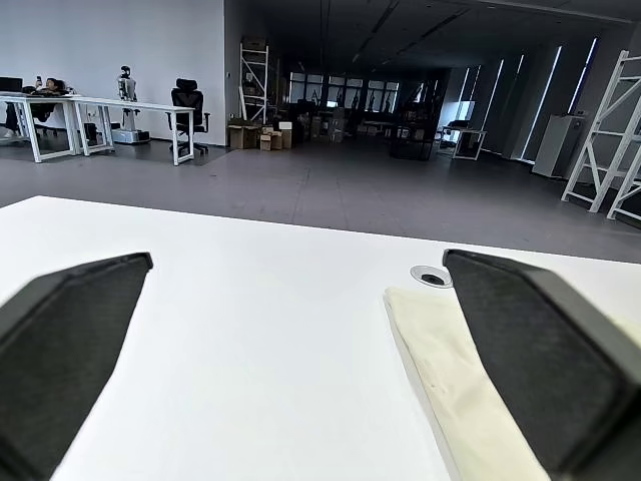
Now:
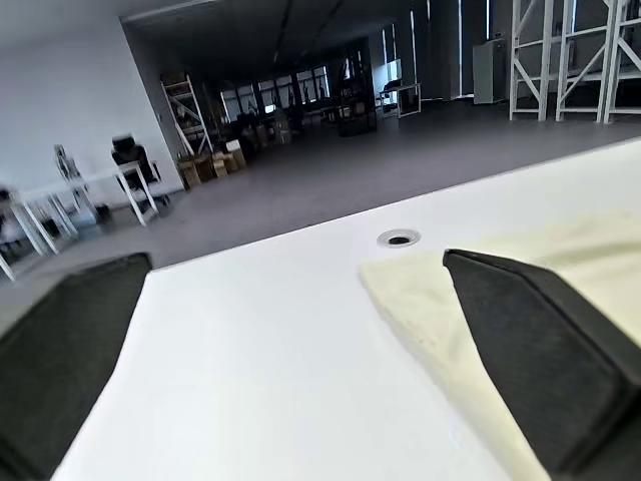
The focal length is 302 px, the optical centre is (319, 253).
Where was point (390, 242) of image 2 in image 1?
[422, 277]
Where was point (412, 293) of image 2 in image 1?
[433, 334]
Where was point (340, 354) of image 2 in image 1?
[348, 366]
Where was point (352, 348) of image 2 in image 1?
[362, 365]
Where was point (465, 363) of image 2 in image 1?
[473, 424]
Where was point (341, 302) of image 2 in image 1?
[359, 316]
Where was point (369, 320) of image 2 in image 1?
[384, 344]
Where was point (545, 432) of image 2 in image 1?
on the gripper
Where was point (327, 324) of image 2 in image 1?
[341, 332]
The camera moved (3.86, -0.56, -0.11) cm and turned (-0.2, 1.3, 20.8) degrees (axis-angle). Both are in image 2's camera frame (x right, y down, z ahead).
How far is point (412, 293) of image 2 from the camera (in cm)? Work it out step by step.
In image 1: (433, 334)
Lens distortion: small
Without the rotation = (433, 334) rotated by (0.2, -1.3, -20.8) degrees = (446, 288)
Parallax in x = 446 - 412 = 34 px
Pixels from centre = 446 - 319 = 127 px
Depth = (focal length * move right - pixels from centre * move ahead) / parallax = (302 * 3.86 - 127 * (-0.11)) / 34 = (1165.72 - (-13.97)) / 34 = 1179.69 / 34 = 34.7 cm
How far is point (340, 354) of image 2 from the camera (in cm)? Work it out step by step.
In image 1: (348, 366)
Lens distortion: small
Without the rotation = (348, 366) rotated by (0.2, -1.3, -20.8) degrees = (379, 348)
Parallax in x = 379 - 340 = 39 px
Pixels from centre = 379 - 319 = 60 px
Depth = (focal length * move right - pixels from centre * move ahead) / parallax = (302 * 3.86 - 60 * (-0.11)) / 39 = (1165.72 - (-6.6)) / 39 = 1172.32 / 39 = 30.1 cm
